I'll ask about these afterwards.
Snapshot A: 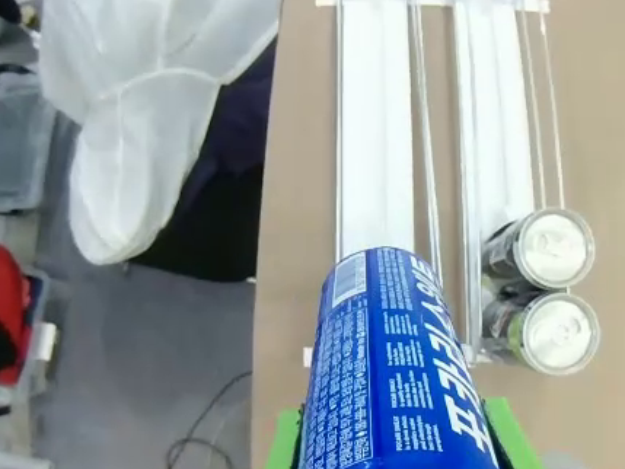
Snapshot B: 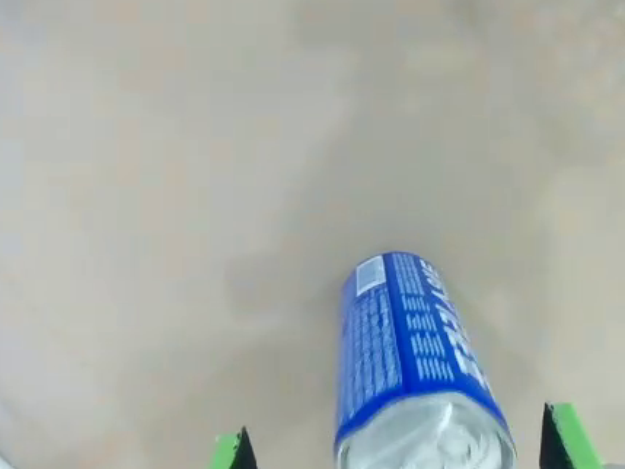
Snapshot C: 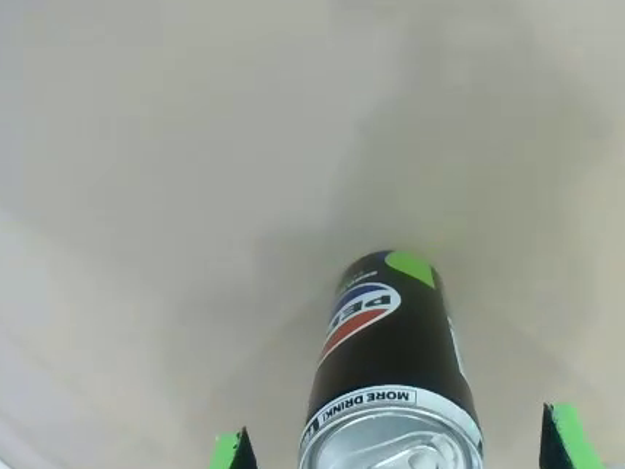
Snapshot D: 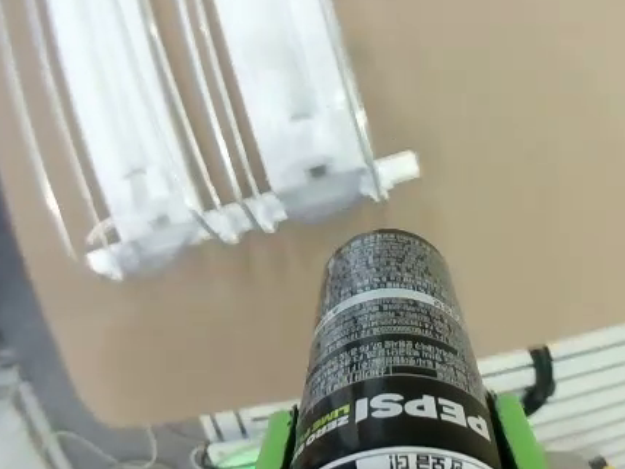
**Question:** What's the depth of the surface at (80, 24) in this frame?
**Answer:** ~33.1 cm

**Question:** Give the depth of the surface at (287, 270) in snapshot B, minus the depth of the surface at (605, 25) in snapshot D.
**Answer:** -6.6 cm

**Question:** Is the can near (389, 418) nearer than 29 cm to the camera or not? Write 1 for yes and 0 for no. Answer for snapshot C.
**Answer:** 1

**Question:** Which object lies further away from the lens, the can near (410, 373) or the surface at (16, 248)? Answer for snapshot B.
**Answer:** The surface at (16, 248)

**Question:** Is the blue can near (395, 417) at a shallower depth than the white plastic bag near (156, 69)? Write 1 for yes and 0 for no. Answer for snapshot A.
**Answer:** 1

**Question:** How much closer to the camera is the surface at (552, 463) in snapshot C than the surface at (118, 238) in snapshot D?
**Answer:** 26.1 cm

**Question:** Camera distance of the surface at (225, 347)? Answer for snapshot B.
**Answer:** ~26.9 cm

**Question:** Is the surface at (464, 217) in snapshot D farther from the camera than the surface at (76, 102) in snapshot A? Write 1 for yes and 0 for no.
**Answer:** 0

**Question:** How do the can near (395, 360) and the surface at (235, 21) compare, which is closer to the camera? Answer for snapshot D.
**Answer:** The can near (395, 360)

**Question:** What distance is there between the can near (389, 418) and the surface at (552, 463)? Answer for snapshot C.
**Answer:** ~4.4 cm

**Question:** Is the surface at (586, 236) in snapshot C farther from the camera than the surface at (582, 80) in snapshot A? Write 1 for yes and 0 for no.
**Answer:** 0

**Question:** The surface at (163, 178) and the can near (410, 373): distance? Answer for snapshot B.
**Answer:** ~16.2 cm

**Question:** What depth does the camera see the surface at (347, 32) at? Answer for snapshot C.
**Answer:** ~23.6 cm

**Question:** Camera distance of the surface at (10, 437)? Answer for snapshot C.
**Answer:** ~33.9 cm

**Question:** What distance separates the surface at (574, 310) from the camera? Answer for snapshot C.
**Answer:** ~25.5 cm

